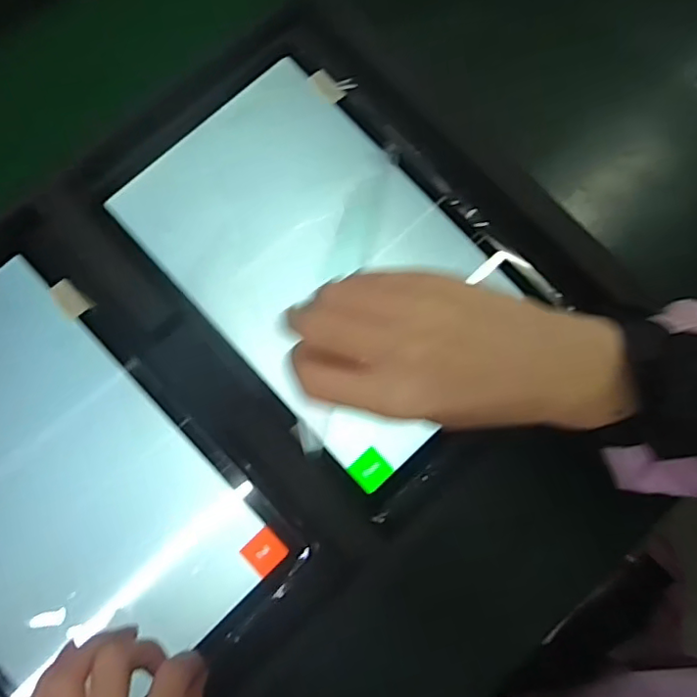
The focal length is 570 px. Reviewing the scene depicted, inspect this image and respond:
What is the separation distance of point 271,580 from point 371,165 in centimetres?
25.1

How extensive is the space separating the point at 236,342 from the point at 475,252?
0.504 feet

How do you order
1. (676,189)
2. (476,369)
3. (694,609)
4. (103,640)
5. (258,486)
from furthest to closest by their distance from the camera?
(676,189), (694,609), (258,486), (103,640), (476,369)

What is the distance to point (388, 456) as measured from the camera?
0.330 m

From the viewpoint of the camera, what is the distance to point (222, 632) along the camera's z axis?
311mm

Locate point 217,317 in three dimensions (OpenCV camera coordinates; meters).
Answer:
(-0.077, -0.018, 0.339)

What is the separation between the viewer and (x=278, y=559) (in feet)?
1.042

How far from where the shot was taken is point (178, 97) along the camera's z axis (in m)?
0.365

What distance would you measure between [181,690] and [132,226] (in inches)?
9.87

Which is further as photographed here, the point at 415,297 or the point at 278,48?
the point at 278,48

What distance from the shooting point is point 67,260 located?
0.338 metres

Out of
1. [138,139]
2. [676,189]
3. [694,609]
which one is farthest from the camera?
[676,189]

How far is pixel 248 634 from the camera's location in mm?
318

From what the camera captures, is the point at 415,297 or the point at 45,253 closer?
the point at 415,297

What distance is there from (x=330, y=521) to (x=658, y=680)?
0.579 ft

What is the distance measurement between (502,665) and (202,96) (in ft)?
1.353

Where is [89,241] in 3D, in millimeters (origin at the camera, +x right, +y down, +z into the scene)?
(-152, -63, 338)

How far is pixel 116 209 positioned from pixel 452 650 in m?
0.350

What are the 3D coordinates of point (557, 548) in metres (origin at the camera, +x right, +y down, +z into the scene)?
(0.133, 0.127, 0.366)

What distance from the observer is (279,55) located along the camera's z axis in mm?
366

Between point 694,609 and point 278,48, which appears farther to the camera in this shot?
point 694,609

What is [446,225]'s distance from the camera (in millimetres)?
352

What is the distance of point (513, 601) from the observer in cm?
37.3
